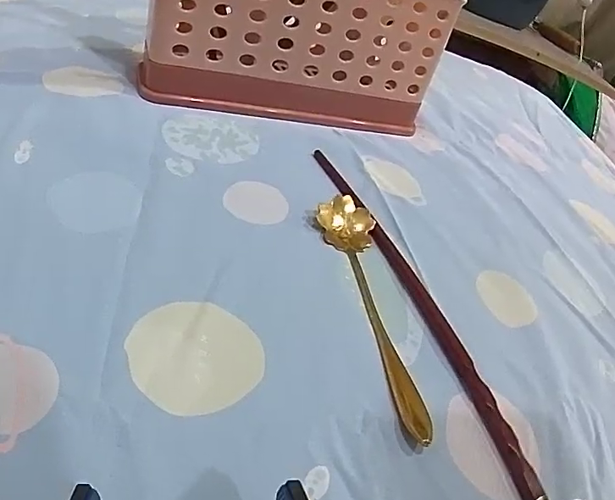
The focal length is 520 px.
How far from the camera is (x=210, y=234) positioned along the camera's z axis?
21.1cm

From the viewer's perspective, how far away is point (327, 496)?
14.3 centimetres

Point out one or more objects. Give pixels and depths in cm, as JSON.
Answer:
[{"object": "spoon", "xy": [379, 316], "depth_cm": 20.6}, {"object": "holder", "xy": [294, 4], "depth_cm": 26.9}, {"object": "chopstick", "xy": [429, 316], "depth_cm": 21.4}]

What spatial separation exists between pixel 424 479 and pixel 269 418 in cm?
5.6

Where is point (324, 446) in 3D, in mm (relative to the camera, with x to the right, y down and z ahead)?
(7, 61, 156)

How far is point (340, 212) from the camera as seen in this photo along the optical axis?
0.235 meters

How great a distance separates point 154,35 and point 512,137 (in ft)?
0.981

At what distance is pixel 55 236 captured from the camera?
0.613 ft

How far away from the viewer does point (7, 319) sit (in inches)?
6.01

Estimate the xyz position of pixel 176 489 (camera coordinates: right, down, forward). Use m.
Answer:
(-0.035, 0.066, 0.130)

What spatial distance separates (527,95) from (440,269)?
0.432 meters

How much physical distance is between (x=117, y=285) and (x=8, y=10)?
1.152 ft

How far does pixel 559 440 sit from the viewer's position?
189 mm

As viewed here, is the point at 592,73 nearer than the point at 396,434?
No

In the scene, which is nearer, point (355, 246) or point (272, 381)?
point (272, 381)

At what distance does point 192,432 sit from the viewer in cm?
14.5

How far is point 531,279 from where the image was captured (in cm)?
26.4

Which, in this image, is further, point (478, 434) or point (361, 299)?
point (361, 299)
